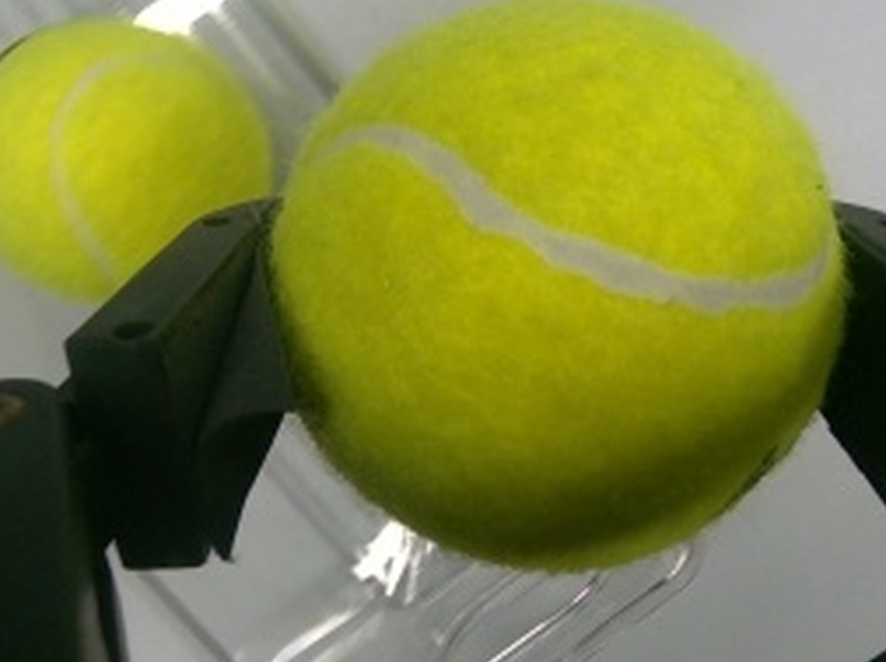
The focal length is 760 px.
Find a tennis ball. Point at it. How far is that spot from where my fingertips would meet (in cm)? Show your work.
Where the fingertips would meet: pixel (545, 265), depth: about 10.8 cm
Tennis ball: pixel (558, 281), depth: about 6.4 cm
Ahead = object depth - fingertip depth = 6.4 - 10.8 = -4.4 cm
Right of the fingertips: about -0.1 cm
Down from the fingertips: about 0.3 cm
Straight-line distance = sqrt(ahead^2 + right^2 + down^2) = sqrt((-4.4)^2 + (-0.1)^2 + 0.3^2) = 4.4 cm
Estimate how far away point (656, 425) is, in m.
0.068
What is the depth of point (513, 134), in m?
0.067
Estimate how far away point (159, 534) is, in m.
0.076
